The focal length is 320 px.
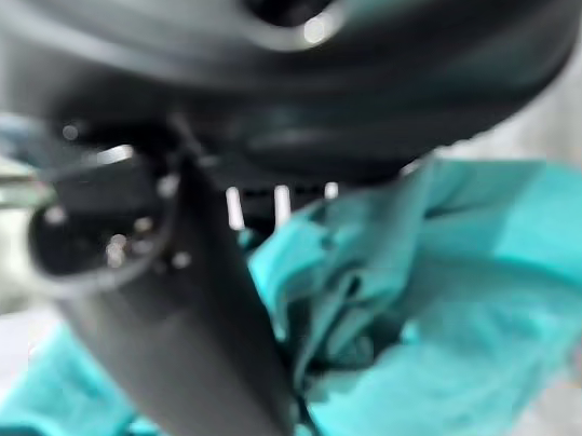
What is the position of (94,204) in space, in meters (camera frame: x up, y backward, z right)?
(0.002, -0.062, -0.036)

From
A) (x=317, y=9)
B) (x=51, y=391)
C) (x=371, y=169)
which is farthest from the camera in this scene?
(x=51, y=391)

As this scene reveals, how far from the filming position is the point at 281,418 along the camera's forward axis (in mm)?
84

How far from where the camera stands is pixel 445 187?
0.317 ft

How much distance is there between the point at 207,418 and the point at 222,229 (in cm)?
4.6

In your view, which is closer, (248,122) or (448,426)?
(248,122)

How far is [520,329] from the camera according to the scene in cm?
8.8

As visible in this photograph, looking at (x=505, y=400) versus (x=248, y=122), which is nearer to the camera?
(x=248, y=122)

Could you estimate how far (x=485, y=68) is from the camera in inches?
2.03

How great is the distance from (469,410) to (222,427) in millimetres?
75

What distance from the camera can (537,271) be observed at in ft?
0.299

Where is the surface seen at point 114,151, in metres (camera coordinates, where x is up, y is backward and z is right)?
(0.011, -0.058, -0.030)

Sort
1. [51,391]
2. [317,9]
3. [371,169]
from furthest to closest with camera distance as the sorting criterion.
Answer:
[51,391], [371,169], [317,9]

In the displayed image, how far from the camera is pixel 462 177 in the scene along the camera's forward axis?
97mm

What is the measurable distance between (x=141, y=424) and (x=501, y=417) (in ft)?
0.391

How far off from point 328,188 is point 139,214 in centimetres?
5.9

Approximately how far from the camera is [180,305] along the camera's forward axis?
6.3cm

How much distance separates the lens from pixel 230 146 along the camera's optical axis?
65 mm

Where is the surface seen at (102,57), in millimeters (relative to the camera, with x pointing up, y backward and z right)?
(23, -50, -27)

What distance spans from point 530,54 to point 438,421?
9.7 centimetres

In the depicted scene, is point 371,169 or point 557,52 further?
point 371,169

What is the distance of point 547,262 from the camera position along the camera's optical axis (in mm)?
91
